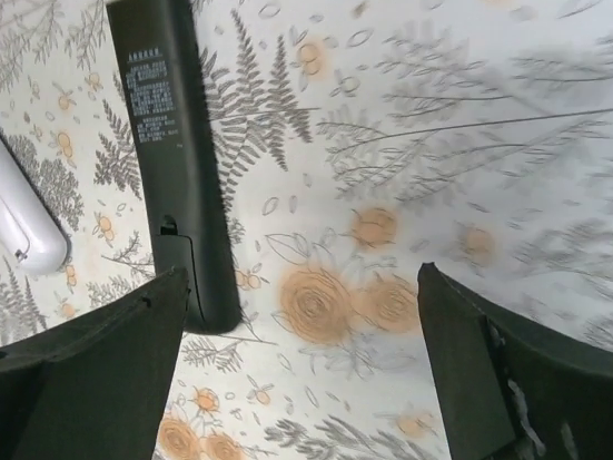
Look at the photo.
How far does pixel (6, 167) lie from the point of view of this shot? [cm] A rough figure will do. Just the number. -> 30
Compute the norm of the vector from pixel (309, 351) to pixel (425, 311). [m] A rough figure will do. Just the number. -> 0.11
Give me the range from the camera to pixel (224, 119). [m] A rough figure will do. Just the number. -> 0.22
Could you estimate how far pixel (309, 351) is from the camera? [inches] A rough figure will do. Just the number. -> 9
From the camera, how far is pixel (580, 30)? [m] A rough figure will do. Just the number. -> 0.15
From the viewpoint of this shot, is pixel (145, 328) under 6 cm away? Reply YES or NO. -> NO
